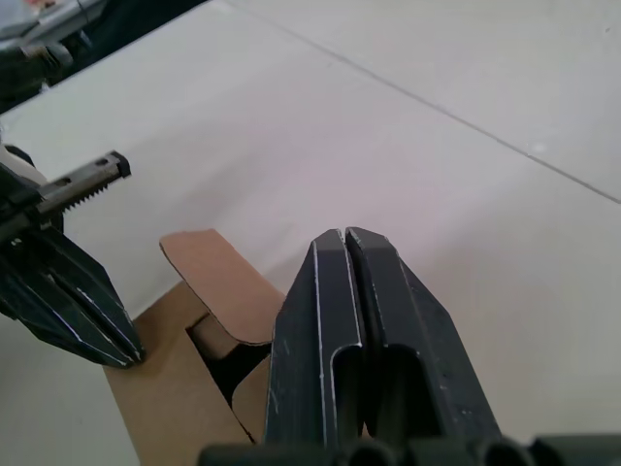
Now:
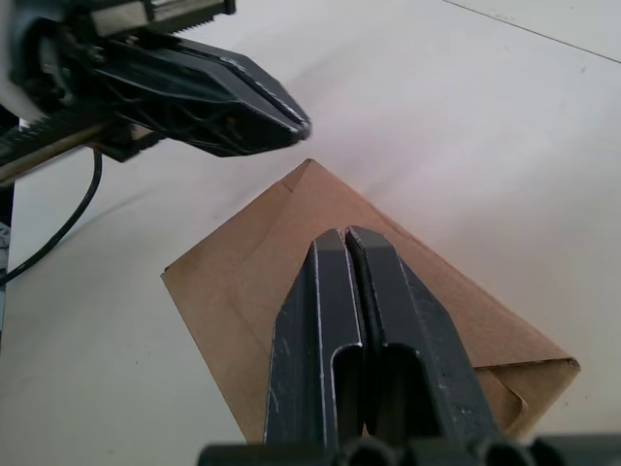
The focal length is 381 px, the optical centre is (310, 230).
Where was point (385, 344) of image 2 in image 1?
on the gripper
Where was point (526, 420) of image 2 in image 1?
on the gripper
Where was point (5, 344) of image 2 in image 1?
out of view
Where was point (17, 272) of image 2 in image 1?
out of view
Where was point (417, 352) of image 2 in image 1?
on the gripper
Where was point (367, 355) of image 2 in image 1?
on the gripper
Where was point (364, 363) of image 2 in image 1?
on the gripper
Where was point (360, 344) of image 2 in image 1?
on the gripper
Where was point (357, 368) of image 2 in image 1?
on the gripper
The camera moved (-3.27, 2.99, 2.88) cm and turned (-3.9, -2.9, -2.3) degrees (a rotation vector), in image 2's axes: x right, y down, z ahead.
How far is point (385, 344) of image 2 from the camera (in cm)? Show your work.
Match in image 1: it moves with the camera, so can't triangulate
Depth by eye ≈ 5.9 cm
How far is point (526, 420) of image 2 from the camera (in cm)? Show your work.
Match in image 1: it moves with the camera, so can't triangulate
Depth by eye ≈ 7.5 cm
